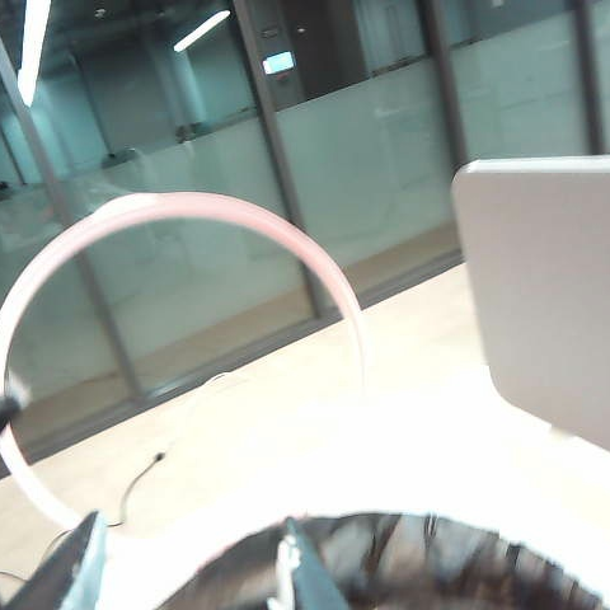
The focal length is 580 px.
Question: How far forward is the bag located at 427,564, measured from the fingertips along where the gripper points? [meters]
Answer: 0.108

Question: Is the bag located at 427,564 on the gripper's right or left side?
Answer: right

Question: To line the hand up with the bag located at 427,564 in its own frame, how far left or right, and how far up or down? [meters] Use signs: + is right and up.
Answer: [0.093, -0.166]

